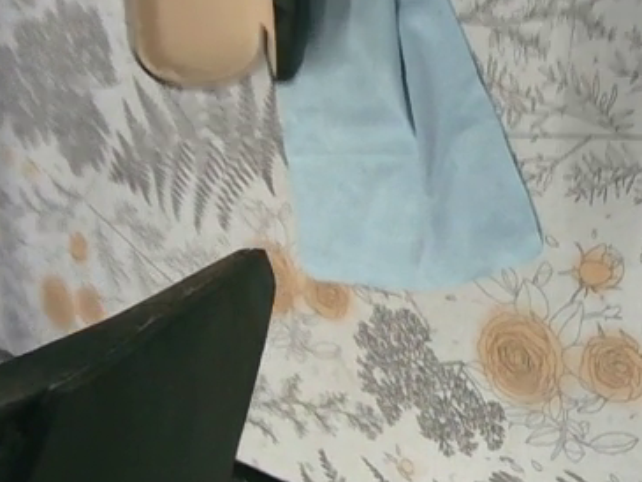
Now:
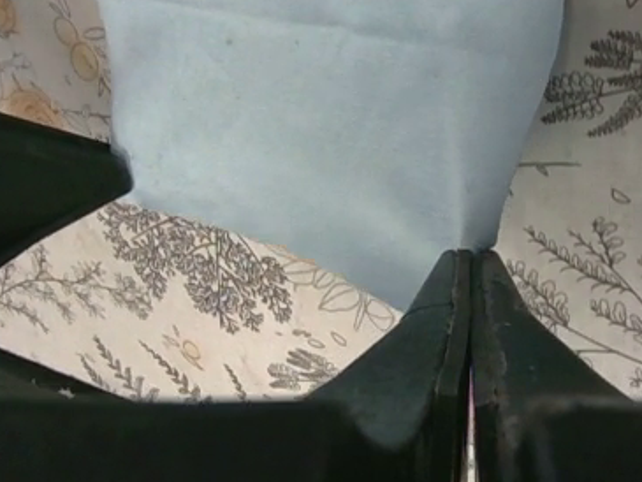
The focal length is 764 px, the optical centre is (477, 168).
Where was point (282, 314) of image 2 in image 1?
[494, 444]
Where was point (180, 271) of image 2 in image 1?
[416, 406]
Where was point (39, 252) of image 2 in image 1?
[293, 380]
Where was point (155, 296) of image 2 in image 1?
[388, 422]
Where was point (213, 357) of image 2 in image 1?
[425, 473]
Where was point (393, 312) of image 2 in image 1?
[584, 448]
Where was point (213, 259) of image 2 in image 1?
[448, 399]
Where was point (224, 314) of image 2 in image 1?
[444, 440]
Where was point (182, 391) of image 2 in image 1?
out of view
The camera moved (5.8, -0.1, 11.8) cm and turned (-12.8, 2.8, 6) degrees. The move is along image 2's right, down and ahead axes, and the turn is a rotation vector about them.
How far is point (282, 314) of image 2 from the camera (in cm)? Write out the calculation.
Same point in image 1: (494, 444)
Lens distortion: small
Corrected for the turn = (494, 444) rotated by (12.8, -2.8, -6) degrees = (475, 262)
Parallax in x = 475 - 282 = 193 px
Pixels from centre = 475 - 477 = -2 px
Depth = (focal length × move right - pixels from centre × move ahead) / parallax = (764 × 5.8 - (-2) × 11.8) / 193 = (4431.2 - (-23.6)) / 193 = 4454.8 / 193 = 23.1 cm
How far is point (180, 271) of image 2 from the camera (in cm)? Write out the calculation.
Same point in image 1: (416, 406)
Lens distortion: small
Corrected for the turn = (416, 406) rotated by (12.8, -2.8, -6) degrees = (397, 236)
Parallax in x = 397 - 180 = 217 px
Pixels from centre = 397 - 477 = -80 px
Depth = (focal length × move right - pixels from centre × move ahead) / parallax = (764 × 5.8 - (-80) × 11.8) / 217 = (4431.2 - (-944)) / 217 = 5375.2 / 217 = 24.8 cm
